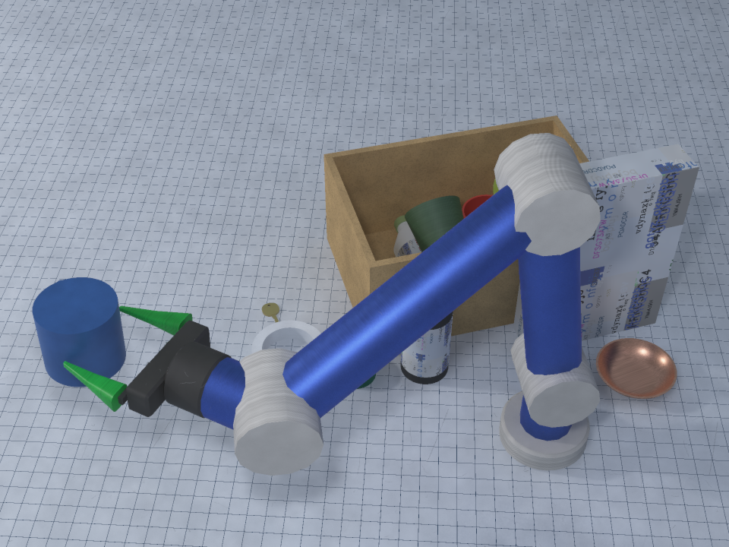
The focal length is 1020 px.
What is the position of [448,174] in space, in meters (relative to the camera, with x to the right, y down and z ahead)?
(0.134, -0.158, 1.618)

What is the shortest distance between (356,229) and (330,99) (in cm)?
59.9

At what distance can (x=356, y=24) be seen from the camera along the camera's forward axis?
2.146 meters

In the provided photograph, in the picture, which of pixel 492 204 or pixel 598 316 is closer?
pixel 492 204

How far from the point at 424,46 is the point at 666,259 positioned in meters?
0.851

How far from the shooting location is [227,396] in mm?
1033

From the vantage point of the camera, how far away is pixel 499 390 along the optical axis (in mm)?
1422

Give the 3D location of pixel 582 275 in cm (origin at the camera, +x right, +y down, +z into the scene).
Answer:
(29.7, 0.3, 138.9)

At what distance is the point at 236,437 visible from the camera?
1009mm

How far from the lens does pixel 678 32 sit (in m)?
2.121

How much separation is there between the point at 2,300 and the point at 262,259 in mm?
401

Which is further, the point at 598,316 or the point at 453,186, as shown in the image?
the point at 453,186

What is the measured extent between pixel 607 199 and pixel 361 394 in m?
0.428

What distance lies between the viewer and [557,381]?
3.992 ft

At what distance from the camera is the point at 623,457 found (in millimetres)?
1339

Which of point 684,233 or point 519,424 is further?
point 684,233

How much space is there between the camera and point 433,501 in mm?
1291
